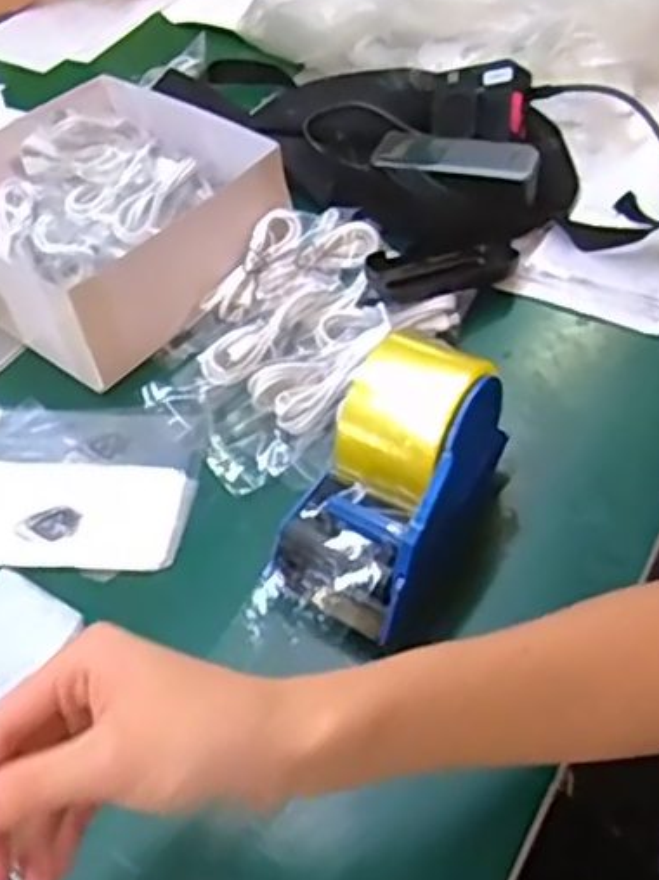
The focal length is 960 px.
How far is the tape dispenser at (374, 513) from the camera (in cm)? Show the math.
Endpoints: (462, 352), (330, 627)
Physical span ≈ 16.6 cm
Span in the image = √((462 − 330)² + (627 − 352)²) = 305 px
Distance from the camera = focal length × physical span / span in the image = 960 × 16.6 / 305 = 52.2 cm
